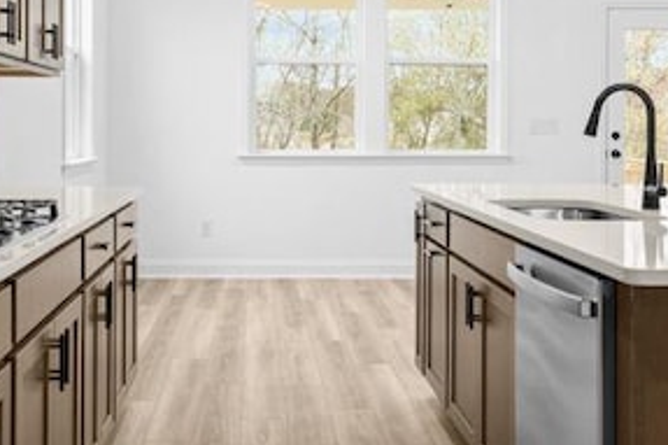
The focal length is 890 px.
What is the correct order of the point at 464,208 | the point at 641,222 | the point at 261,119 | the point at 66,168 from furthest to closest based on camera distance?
the point at 261,119
the point at 66,168
the point at 464,208
the point at 641,222

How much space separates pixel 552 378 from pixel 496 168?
4868 millimetres

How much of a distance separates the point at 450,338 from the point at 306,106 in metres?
3.69

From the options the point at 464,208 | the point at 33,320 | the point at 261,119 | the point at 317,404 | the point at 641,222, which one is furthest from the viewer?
the point at 261,119

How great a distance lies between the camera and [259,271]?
6.69m

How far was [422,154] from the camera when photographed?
671 cm

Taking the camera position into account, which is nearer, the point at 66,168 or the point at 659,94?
the point at 66,168

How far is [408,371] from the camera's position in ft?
14.0

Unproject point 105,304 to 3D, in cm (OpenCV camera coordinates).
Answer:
(-73, 26, 285)

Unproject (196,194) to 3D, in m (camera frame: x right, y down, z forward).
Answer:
(-1.02, -0.21, 6.59)

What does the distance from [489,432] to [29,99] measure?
9.18 feet

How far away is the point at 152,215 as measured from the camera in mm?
6576

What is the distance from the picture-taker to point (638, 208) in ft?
9.40

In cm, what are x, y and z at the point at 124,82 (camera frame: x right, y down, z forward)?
(-155, -103, 644)

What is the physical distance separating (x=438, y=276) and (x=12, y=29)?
5.86ft

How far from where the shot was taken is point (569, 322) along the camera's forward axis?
6.43ft

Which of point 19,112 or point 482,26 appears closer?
point 19,112

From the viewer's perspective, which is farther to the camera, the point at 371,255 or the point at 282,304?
the point at 371,255

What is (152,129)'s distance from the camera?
6500mm

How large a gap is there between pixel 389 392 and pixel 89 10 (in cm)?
334

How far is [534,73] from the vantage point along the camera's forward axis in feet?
22.1

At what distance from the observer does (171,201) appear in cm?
657

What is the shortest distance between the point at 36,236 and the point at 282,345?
280 centimetres
